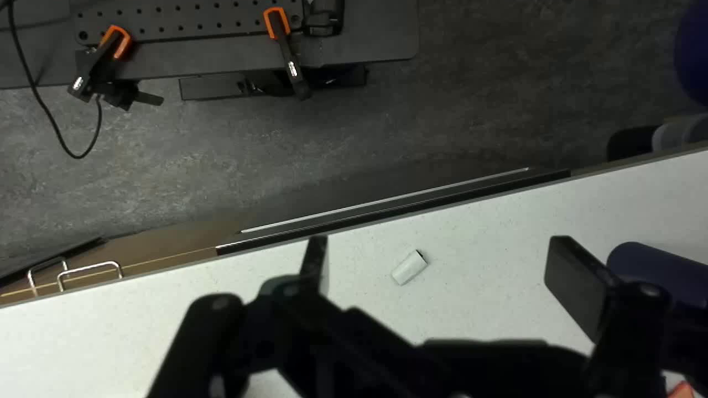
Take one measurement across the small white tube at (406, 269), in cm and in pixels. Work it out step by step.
Physical size ≈ 5.3 cm
Opposite edges: (395, 279), (422, 256)
Apparent size = sqrt((422 - 395)^2 + (279 - 256)^2) = 35 px
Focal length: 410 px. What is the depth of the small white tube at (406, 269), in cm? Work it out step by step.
Depth = focal length * physical size / apparent size = 410 * 5.3 / 35 = 62.1 cm
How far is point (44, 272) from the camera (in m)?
0.86
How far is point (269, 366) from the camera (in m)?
0.12
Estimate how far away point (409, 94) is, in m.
1.52
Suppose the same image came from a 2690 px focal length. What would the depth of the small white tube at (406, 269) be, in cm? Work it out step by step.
Depth = focal length * physical size / apparent size = 2690 * 5.3 / 35 = 407.3 cm
